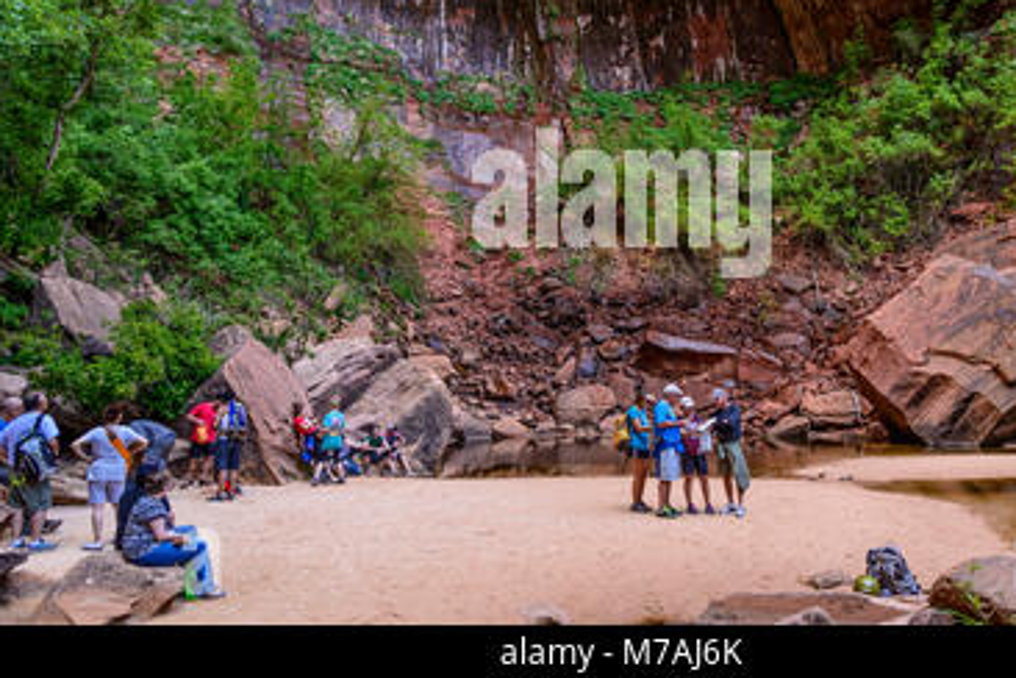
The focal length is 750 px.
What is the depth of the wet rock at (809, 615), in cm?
421.9
